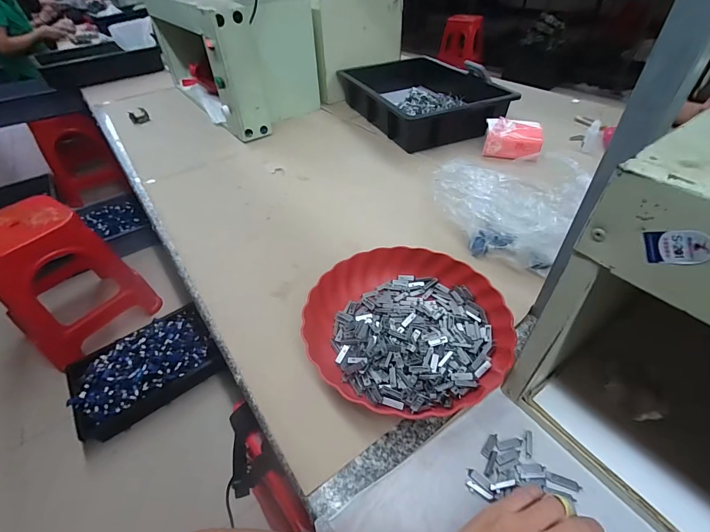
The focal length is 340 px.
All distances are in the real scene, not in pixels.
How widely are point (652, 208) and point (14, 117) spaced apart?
8.706 ft

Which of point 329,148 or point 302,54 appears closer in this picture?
point 329,148

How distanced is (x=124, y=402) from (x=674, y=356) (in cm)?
129.8

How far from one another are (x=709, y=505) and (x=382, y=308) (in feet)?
1.167

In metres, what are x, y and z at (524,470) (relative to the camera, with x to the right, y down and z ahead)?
(0.164, 0.198, 0.331)

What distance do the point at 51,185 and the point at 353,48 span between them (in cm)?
204.6

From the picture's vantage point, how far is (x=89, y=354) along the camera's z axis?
118.6 cm

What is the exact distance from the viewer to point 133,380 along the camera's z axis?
3.494 ft

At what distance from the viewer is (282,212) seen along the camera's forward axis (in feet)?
2.166

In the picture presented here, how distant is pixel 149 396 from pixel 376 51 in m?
1.313

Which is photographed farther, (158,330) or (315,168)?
(158,330)

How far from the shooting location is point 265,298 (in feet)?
1.670

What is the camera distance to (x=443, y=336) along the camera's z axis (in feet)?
1.384

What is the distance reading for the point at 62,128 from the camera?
77.73 inches

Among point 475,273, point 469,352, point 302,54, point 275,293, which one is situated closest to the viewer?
point 469,352

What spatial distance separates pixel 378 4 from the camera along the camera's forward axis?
992mm

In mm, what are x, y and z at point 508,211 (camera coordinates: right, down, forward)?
(237, -85, 526)

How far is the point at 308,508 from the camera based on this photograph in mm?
315

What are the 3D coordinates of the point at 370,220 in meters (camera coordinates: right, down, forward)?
(0.030, -0.085, 0.640)

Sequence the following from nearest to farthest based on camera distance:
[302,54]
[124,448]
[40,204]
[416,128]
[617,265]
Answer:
[617,265] < [416,128] < [302,54] < [124,448] < [40,204]

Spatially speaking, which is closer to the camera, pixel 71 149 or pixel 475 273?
pixel 475 273

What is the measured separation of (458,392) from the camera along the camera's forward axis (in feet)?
1.213

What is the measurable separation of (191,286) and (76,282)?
1376mm
